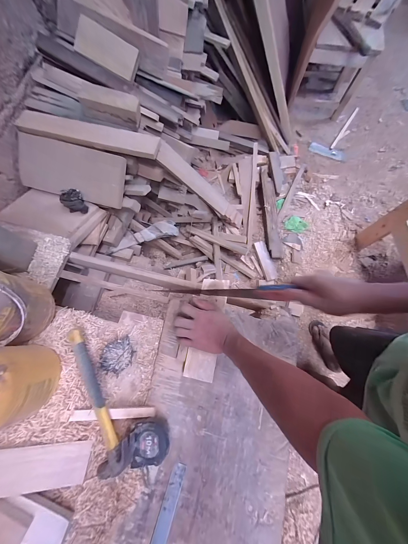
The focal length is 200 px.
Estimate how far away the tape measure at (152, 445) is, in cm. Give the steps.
Endpoints: (150, 418), (150, 466)
Actual size ≈ 10.6 cm
Apparent size = 466 − 418 = 48 px
Distance from the camera = focal length × actual size / apparent size = 200 × 10.6 / 48 = 44.2 cm
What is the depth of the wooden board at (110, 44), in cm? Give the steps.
Endpoints: (76, 30), (137, 69)
Actual size ≈ 28.2 cm
Apparent size = √((137 − 76)² + (69 − 30)²) = 72 px
Distance from the camera = focal length × actual size / apparent size = 200 × 28.2 / 72 = 78.3 cm
